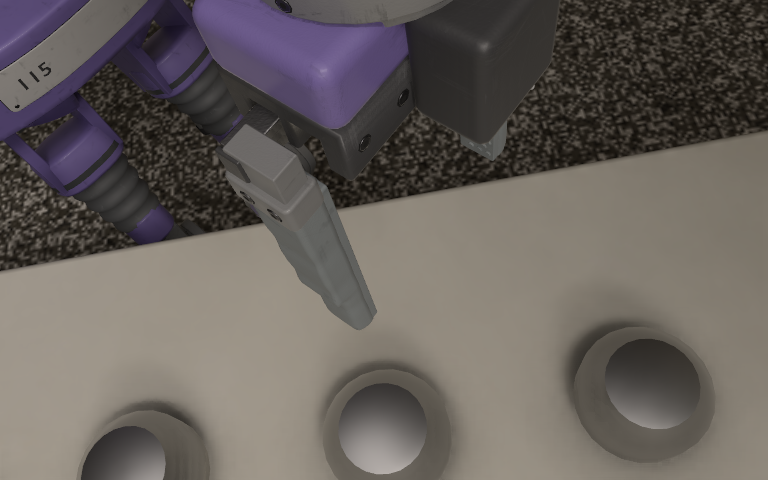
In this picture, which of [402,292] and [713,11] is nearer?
[402,292]

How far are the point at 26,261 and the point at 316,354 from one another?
124.0cm

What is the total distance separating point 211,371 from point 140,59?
0.486m

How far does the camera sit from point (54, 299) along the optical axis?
58.5 centimetres

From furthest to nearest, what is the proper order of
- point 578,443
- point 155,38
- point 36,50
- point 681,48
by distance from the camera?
1. point 681,48
2. point 155,38
3. point 36,50
4. point 578,443

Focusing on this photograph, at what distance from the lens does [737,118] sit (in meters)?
1.460

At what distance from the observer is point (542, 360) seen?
511 millimetres

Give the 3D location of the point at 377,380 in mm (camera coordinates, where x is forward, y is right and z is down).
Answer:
(479, -5, 98)

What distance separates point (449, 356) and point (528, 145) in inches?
41.39

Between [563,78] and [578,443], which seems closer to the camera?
[578,443]

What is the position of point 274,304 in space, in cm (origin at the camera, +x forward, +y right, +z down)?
(55.8, -8.9, 5.2)

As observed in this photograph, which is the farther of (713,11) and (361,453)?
(713,11)

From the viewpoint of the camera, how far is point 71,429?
53.4 cm

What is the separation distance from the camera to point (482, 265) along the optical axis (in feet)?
1.804

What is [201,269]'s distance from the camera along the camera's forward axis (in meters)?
0.580

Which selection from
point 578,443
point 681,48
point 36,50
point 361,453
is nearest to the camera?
point 361,453

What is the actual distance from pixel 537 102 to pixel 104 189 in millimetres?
999

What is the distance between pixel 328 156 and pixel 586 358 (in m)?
0.369

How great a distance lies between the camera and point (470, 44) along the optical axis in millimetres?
137

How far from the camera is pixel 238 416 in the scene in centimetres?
52.2

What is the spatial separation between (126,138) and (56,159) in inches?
33.82

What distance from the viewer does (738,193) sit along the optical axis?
54.9 centimetres

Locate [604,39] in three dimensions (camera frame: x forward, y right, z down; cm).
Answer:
(159.2, 51.0, -46.4)
